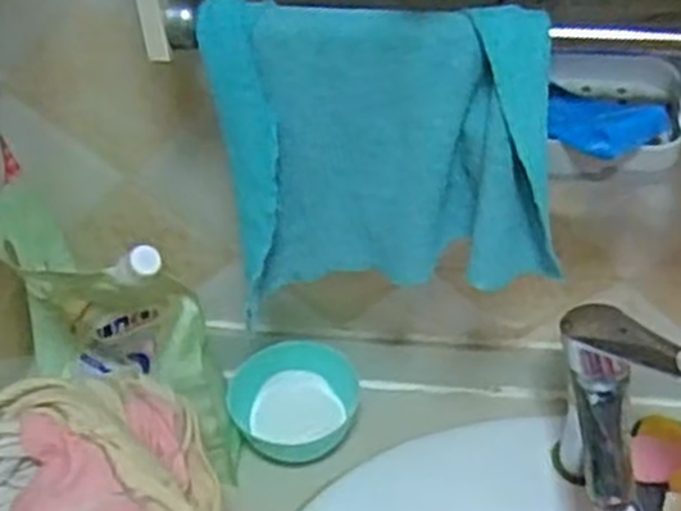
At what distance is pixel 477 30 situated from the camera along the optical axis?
52.0 centimetres

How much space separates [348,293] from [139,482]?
29.6 centimetres

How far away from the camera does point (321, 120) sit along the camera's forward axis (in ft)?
1.902

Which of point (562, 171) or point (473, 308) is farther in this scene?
point (473, 308)

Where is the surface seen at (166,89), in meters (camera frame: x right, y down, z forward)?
(-0.119, -0.114, 0.693)

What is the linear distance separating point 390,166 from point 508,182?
0.075 metres

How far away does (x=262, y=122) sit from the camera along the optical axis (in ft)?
1.870

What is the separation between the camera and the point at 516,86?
20.58 inches

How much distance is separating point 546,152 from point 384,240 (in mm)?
124

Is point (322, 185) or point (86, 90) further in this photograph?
point (86, 90)

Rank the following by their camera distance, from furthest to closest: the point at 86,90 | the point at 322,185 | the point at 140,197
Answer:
the point at 140,197 > the point at 86,90 > the point at 322,185

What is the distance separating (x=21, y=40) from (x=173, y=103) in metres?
0.108

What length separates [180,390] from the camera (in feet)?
2.266

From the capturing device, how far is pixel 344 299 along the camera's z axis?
32.47 inches

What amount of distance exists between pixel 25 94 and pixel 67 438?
259 millimetres

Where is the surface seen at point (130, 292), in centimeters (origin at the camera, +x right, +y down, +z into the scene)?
(-13.3, 2.3, 64.2)

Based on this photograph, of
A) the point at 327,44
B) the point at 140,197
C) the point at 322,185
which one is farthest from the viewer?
the point at 140,197

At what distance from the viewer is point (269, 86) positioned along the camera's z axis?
560 millimetres

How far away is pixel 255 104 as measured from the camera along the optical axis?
1.827 ft

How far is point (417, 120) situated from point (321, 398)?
0.322m

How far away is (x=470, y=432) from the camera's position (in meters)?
0.795

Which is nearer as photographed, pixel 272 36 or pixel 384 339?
pixel 272 36

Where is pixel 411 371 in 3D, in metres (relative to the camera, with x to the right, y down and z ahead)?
(0.060, 0.098, 0.841)
